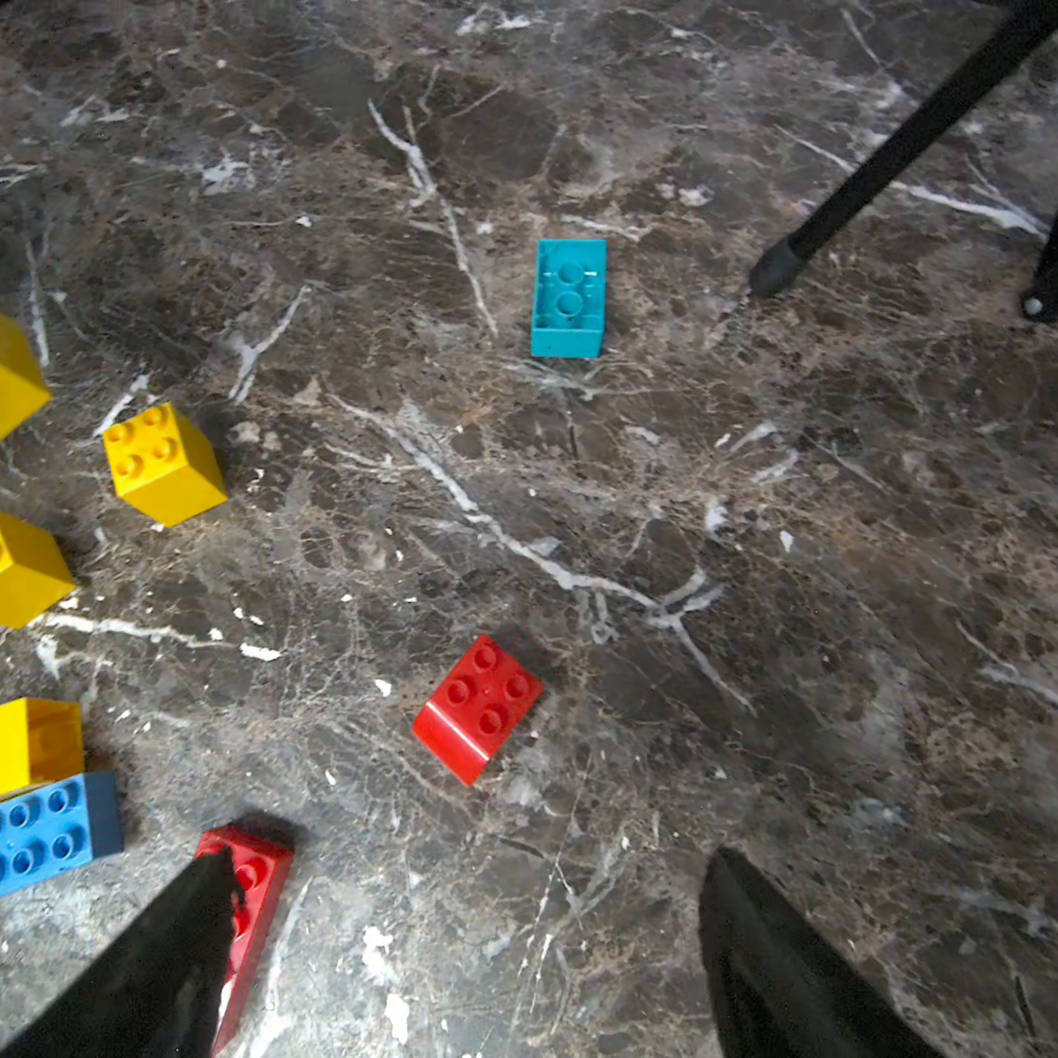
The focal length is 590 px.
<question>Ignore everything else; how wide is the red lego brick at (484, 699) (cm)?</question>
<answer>3.1 centimeters</answer>
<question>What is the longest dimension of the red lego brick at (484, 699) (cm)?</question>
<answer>4.6 centimeters</answer>
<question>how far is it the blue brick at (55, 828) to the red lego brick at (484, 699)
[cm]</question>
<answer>17.5 centimeters</answer>
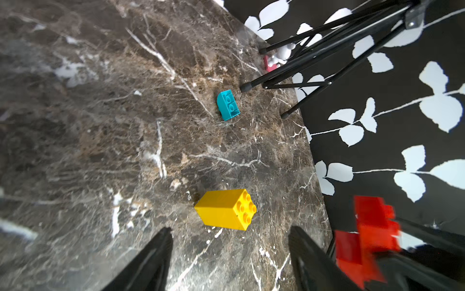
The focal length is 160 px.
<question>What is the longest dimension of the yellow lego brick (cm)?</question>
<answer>8.2 centimeters</answer>
